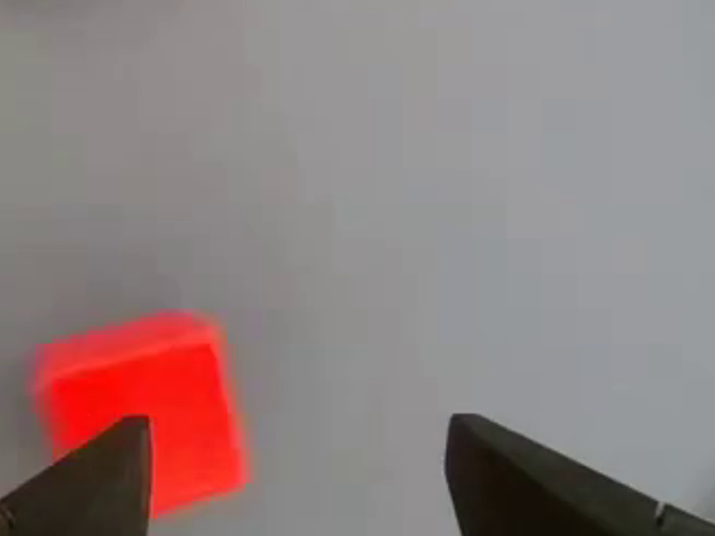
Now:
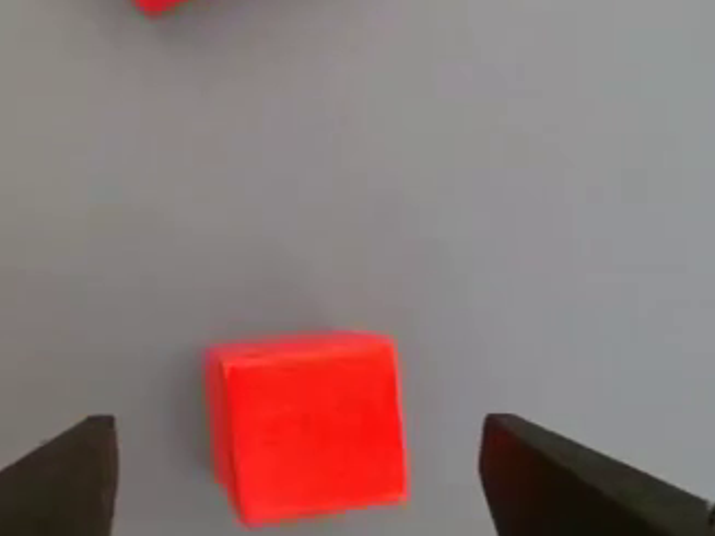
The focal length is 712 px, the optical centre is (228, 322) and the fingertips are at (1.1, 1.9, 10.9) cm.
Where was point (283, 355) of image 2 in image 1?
[116, 349]
